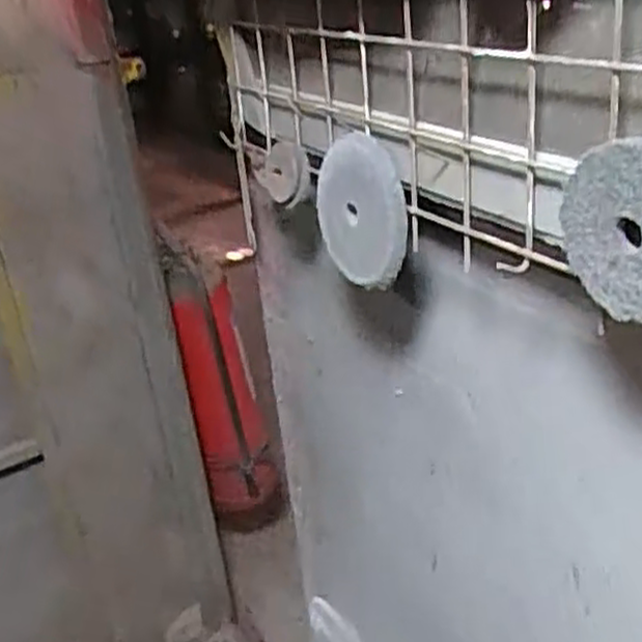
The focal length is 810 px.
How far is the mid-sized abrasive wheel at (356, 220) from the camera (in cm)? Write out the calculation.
Endpoints: (354, 131), (372, 288)
Physical span ≈ 12.3 cm
Apparent span = √((372 − 354)² + (288 − 131)²) = 158 px
Depth = focal length × physical span / apparent span = 810 × 12.3 / 158 = 63.1 cm
